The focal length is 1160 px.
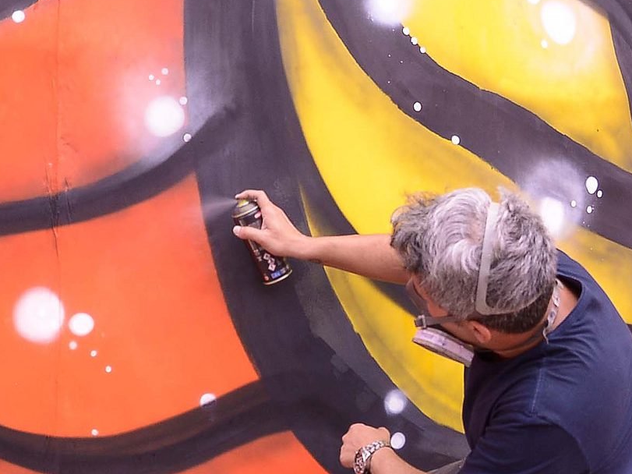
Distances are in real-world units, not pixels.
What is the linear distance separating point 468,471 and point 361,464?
41cm

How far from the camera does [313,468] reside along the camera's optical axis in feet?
9.86

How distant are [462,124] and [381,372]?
2.28 feet

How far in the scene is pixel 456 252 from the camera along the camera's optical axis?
221cm

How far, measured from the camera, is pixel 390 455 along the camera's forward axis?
2.74 metres

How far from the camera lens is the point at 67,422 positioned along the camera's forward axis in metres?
2.92

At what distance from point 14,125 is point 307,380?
3.26 ft

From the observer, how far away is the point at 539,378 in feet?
7.56

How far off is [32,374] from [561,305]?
1.34 m

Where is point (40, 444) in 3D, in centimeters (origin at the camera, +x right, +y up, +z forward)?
(-71, -53, 293)

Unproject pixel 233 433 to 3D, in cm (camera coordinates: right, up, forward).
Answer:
(-21, -50, 297)

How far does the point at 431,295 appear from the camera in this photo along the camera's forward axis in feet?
7.47

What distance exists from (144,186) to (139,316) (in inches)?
13.0

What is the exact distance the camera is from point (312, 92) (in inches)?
118

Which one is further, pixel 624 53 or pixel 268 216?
pixel 624 53

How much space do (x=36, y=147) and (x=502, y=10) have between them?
1.33m

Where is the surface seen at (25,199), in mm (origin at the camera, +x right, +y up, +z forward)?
(-743, 94, 2906)

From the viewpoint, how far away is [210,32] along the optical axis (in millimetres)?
2956

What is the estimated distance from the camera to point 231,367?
2945 millimetres
